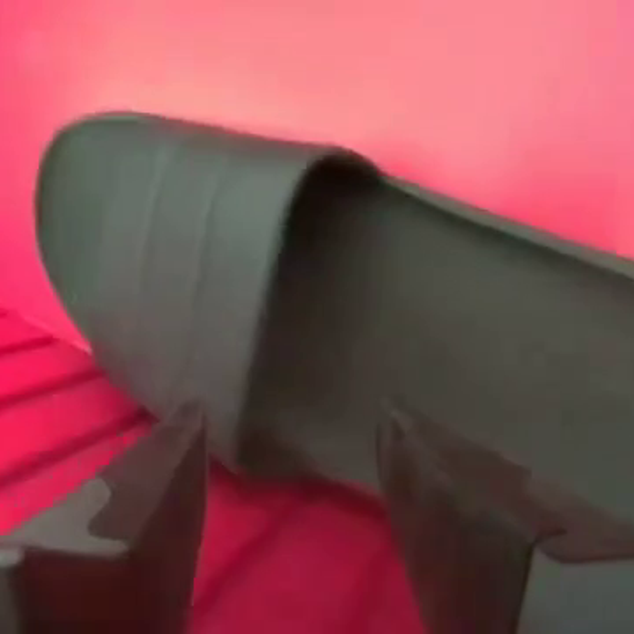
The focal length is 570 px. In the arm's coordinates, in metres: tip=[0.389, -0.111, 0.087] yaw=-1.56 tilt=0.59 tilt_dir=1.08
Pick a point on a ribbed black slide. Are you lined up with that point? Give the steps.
Ribbed black slide: pixel (291, 291)
Going straight down, the gripper lands at: (415, 357)
Offset right in the image ~ -0.043 m
Offset up in the image ~ 0.020 m
Image right, in the arm's axes = (cos(yaw), sin(yaw)) = (cos(-1.56), sin(-1.56)) = (0.011, -1.000)
Image up, in the arm's axes = (-sin(yaw), cos(yaw)) = (1.000, 0.011)
Move = offset right * image right + offset up * image up = -0.043 * (0.011, -1.000) + 0.020 * (1.000, 0.011) = (0.020, 0.043) m
New position = tip + move = (0.389, -0.111) + (0.020, 0.043) = (0.409, -0.068) m
Distance to move = sqrt(0.020**2 + 0.043**2) = 0.047 m
Lined up (within 0.02 m)? 0.047 >= 0.02, so no
